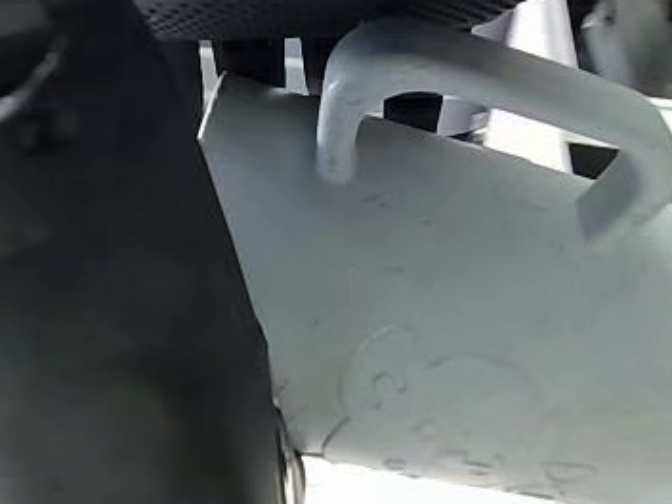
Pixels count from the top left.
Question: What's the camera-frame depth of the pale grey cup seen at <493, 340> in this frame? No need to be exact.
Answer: Close to 4 in.

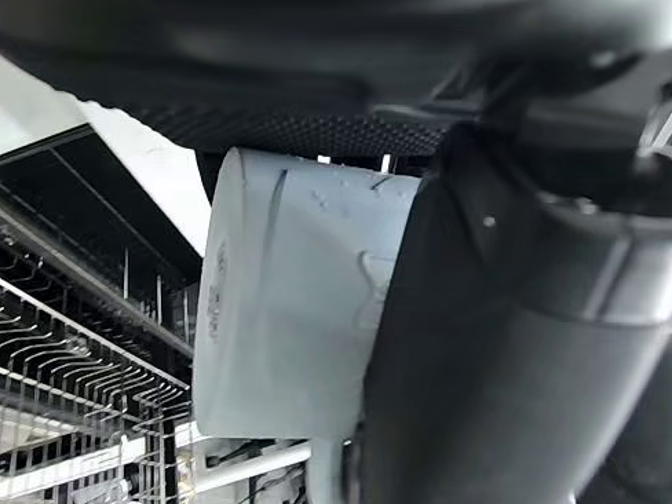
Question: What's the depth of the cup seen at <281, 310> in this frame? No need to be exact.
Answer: Close to 3 in.

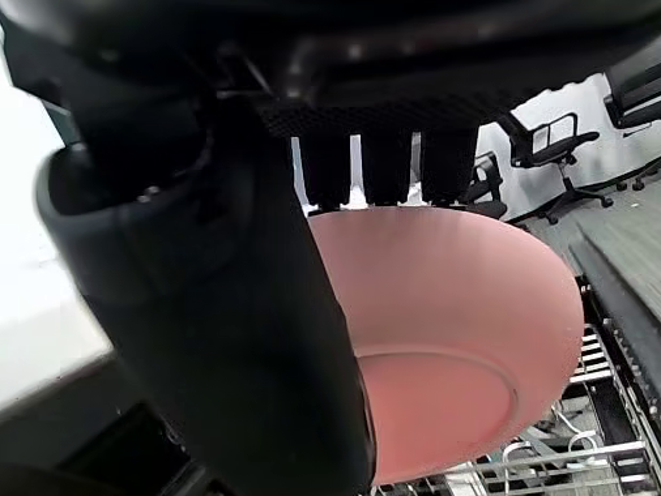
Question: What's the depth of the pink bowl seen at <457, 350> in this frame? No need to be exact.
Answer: Close to 4 in.

